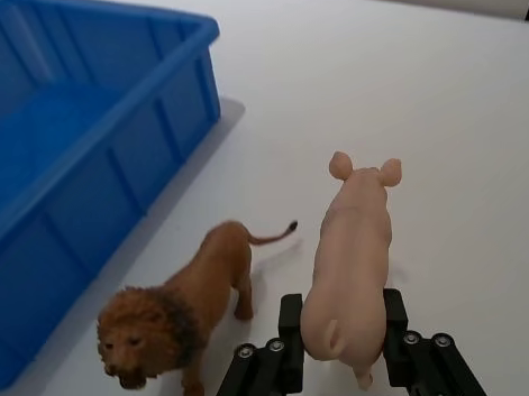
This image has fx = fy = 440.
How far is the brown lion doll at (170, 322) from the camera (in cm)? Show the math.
Actual span ~ 7.9 cm
Endpoints: (130, 388), (233, 221)
Apparent span = sqrt((233 - 130)**2 + (388 - 221)**2) = 196 px
Distance from the camera = focal length * actual span / apparent span = 440 * 7.9 / 196 = 17.7 cm
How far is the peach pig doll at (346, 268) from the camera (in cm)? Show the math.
Actual span ~ 2.8 cm
Endpoints: (314, 265), (388, 274)
Apparent span = sqrt((388 - 314)**2 + (274 - 265)**2) = 75 px
Distance from the camera = focal length * actual span / apparent span = 440 * 2.8 / 75 = 16.4 cm
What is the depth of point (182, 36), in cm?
29.9
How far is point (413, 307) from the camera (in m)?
0.23
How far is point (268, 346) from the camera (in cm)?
14.8
